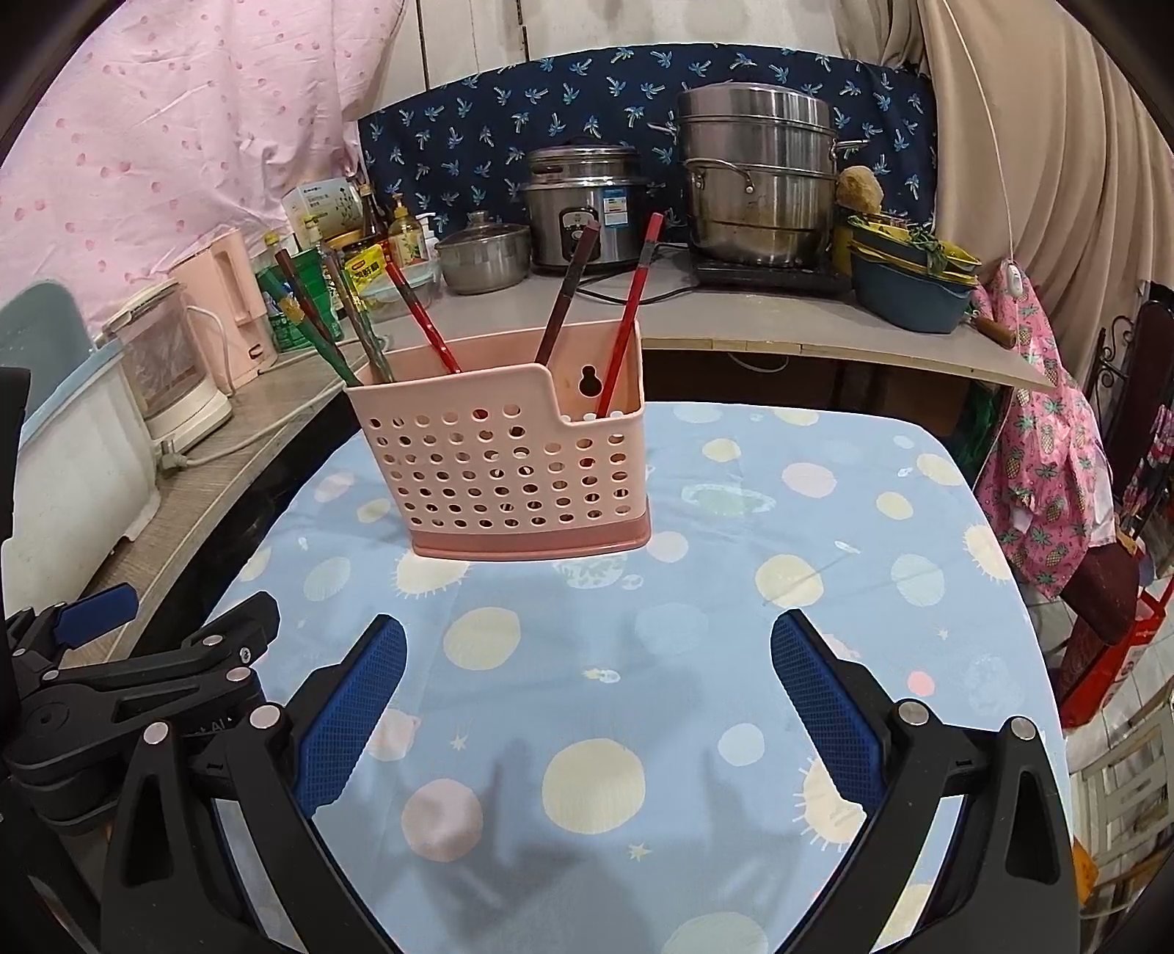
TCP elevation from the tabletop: 0.129 metres.
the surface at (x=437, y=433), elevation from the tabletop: 0.107 metres.
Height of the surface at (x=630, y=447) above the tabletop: 0.082 metres.
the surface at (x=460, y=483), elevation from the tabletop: 0.067 metres.
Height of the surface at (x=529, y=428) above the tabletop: 0.104 metres.
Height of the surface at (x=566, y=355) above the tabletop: 0.121 metres.
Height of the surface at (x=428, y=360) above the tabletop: 0.131 metres.
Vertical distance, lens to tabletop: 0.240 metres.
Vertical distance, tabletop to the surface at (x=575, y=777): 0.000 metres.
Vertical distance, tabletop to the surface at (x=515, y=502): 0.050 metres.
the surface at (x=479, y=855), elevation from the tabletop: 0.000 metres.
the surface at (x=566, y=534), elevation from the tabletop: 0.017 metres.
